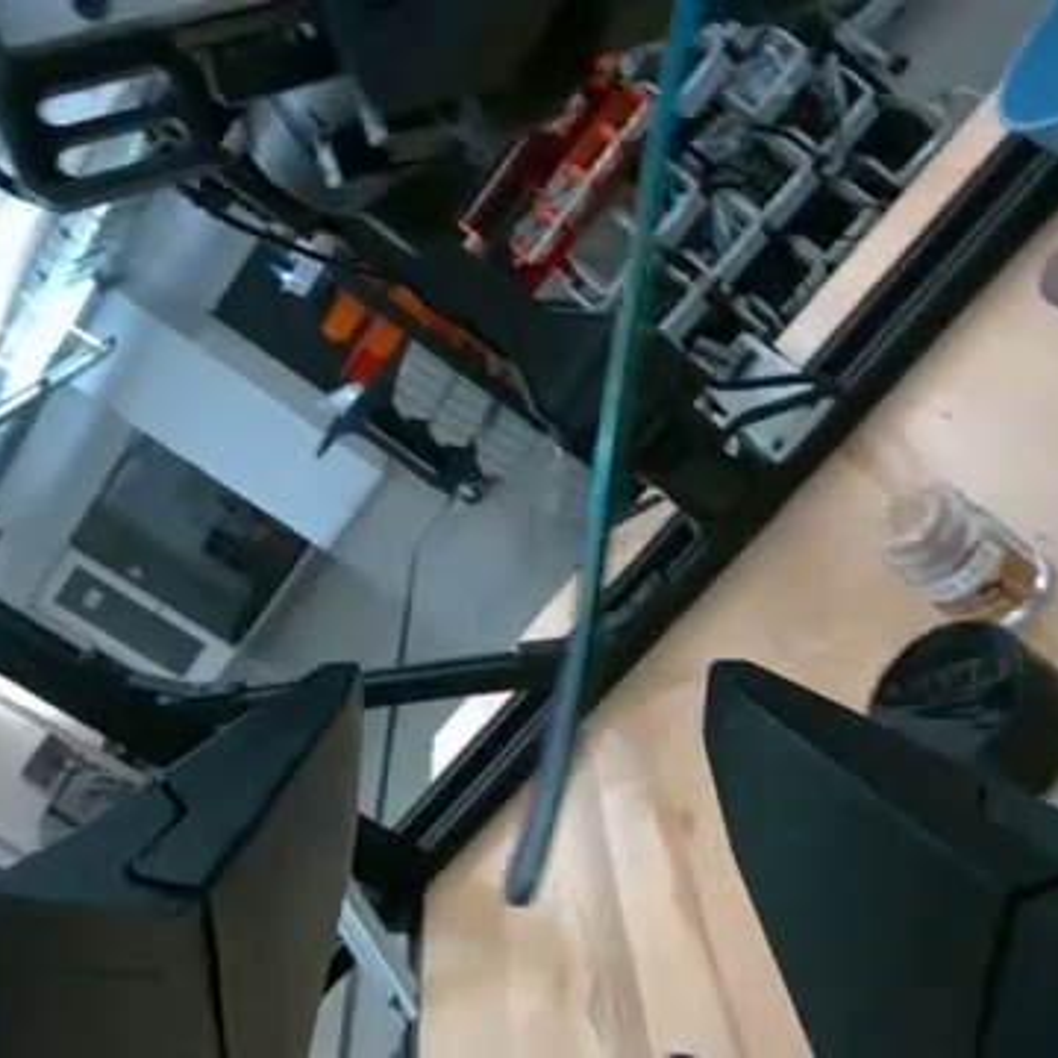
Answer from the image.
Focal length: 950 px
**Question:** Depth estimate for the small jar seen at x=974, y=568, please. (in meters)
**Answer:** 0.356 meters

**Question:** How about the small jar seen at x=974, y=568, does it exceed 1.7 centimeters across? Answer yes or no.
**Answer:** yes

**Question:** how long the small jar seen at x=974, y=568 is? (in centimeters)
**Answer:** 6.7 centimeters

